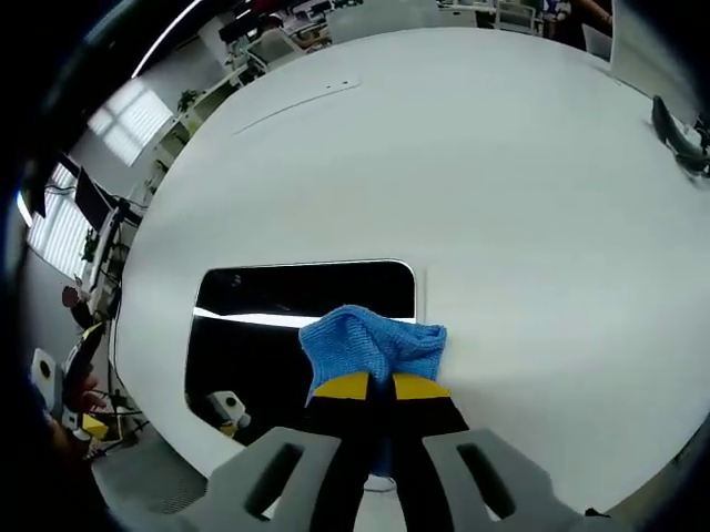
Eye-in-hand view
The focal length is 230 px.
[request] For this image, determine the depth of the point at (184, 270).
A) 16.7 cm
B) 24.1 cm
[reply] B
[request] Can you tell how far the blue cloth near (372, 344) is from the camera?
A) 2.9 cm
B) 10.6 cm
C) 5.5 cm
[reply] B
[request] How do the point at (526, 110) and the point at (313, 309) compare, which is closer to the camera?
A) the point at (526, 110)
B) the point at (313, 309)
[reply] B
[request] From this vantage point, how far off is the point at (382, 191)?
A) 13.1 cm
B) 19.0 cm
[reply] B
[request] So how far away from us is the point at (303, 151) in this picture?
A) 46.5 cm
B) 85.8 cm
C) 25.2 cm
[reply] C
